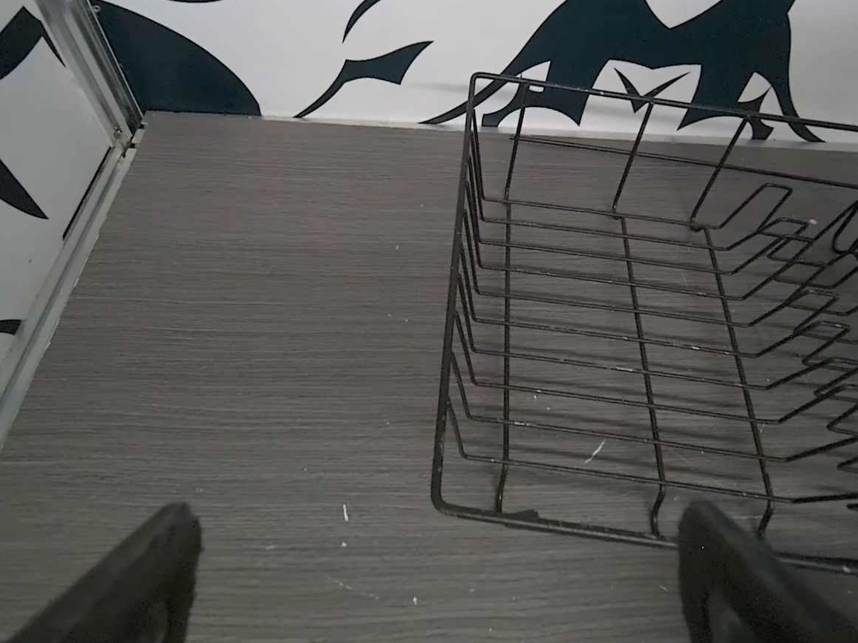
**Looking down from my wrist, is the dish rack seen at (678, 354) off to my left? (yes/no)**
no

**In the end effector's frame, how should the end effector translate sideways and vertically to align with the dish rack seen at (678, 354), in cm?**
right 21.2 cm; down 17.4 cm

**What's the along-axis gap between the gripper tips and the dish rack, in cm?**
~27.7 cm

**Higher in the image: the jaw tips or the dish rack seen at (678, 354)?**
the dish rack seen at (678, 354)

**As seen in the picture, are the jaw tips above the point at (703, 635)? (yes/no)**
yes

